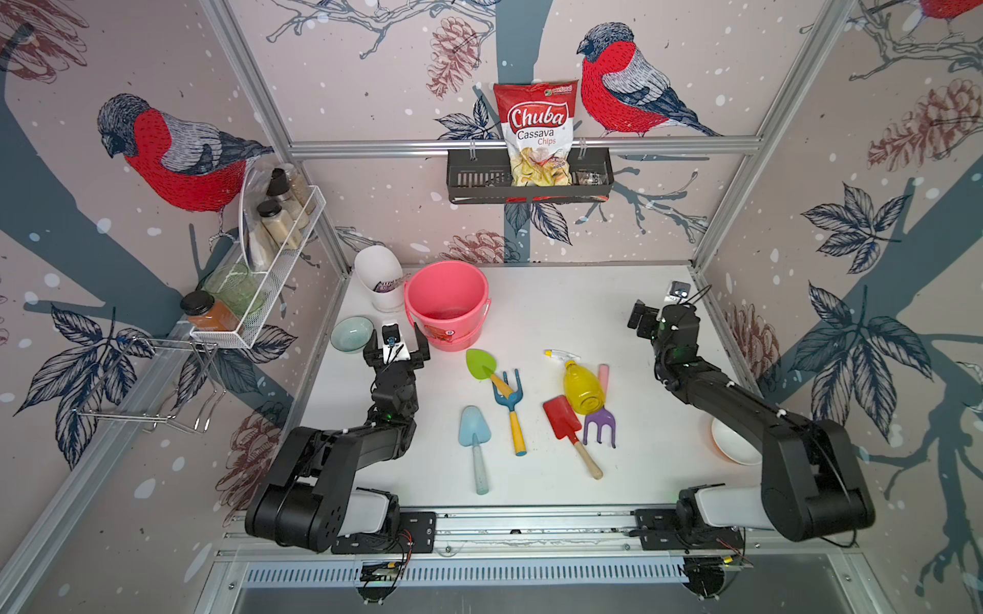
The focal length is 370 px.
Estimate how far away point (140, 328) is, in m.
0.597
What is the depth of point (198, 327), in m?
0.635
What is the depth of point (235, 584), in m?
0.700
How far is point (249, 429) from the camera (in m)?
0.828
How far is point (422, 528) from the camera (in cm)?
74.8
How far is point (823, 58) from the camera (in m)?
0.784
